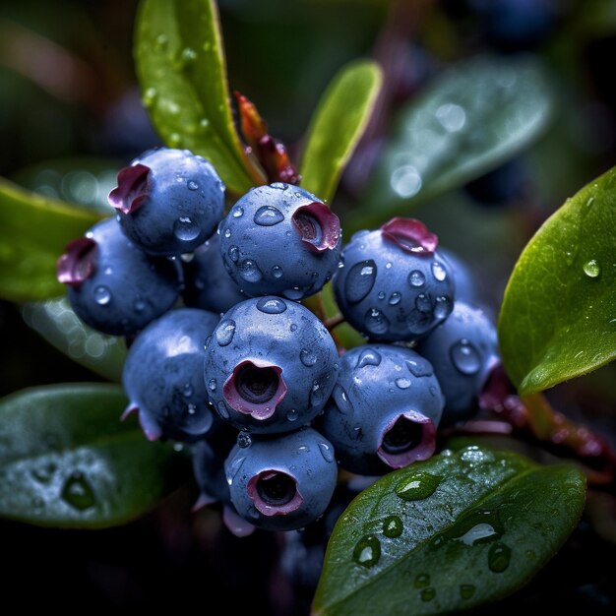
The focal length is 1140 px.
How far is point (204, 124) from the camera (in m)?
0.14
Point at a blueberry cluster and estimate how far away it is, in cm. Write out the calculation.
Location: (271, 342)
Endpoints: (76, 239), (462, 419)
Size in the image = √((462 - 76)² + (419 - 239)²) = 426 px
Physical size ≈ 4.5 cm
Depth = focal length × physical size / size in the image = 1140 × 4.5 / 426 = 12.0 cm
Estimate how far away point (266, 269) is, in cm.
11.5
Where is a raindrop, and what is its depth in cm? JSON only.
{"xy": [417, 486], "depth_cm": 11.6}
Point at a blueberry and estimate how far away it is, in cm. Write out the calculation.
Location: (270, 365)
Endpoints: (257, 431), (282, 299)
Size in the image = √((282 - 257)² + (431 - 299)²) = 134 px
Physical size ≈ 1.3 cm
Depth = focal length × physical size / size in the image = 1140 × 1.3 / 134 = 11.1 cm
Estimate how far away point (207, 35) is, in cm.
13.6
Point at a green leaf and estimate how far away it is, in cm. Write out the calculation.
Location: (447, 534)
Endpoints: (319, 582), (583, 483)
Size in the image = √((583 - 319)² + (582 - 483)²) = 282 px
Physical size ≈ 2.8 cm
Depth = focal length × physical size / size in the image = 1140 × 2.8 / 282 = 11.3 cm
